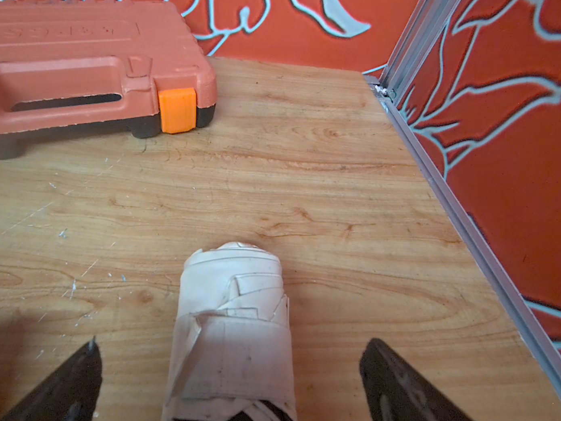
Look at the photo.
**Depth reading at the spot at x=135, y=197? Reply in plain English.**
In camera coordinates, the spot at x=135, y=197 has a depth of 21cm.

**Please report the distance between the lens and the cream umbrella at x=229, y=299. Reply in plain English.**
Looking through the camera, the cream umbrella at x=229, y=299 is about 13cm away.

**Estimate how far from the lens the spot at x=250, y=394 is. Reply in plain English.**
The range from the camera to the spot at x=250, y=394 is 11cm.

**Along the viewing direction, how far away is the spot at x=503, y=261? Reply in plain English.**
From the viewpoint of this photo, the spot at x=503, y=261 is 33cm away.

